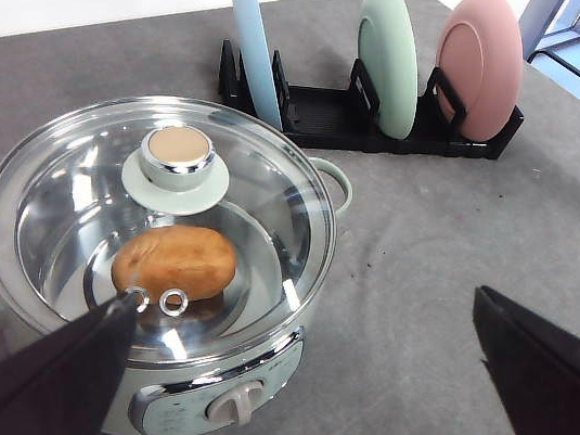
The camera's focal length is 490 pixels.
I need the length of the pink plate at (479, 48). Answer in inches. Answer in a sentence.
At full length, the pink plate at (479, 48) measures close to 7 inches.
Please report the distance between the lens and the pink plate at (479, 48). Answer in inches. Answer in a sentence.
From the viewpoint of this photo, the pink plate at (479, 48) is 24 inches away.
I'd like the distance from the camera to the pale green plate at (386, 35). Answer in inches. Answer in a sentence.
The range from the camera to the pale green plate at (386, 35) is 22 inches.
